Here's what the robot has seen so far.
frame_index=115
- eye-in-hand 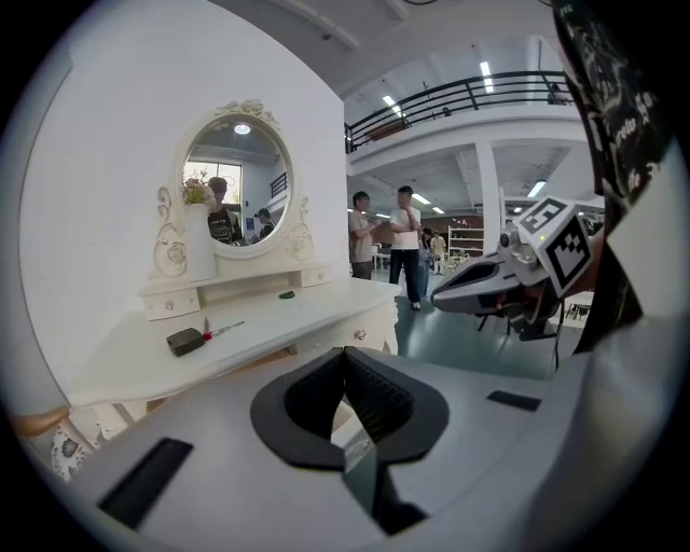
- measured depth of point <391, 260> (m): 2.20
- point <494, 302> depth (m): 0.13
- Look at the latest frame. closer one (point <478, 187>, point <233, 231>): point <233, 231>
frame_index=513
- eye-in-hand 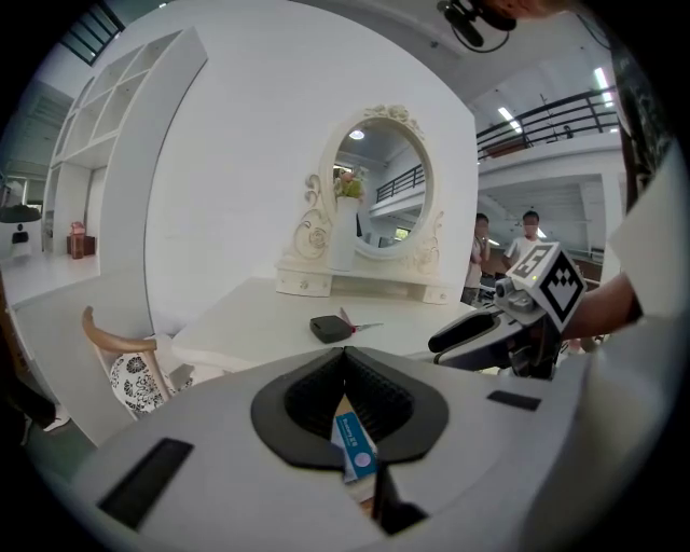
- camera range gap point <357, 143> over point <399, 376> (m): 0.50
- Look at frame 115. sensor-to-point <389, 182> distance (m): 3.80
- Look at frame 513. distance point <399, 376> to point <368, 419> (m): 0.04
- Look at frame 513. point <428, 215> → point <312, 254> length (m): 0.55
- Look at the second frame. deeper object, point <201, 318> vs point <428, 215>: point <428, 215>
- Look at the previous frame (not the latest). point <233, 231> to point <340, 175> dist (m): 0.71
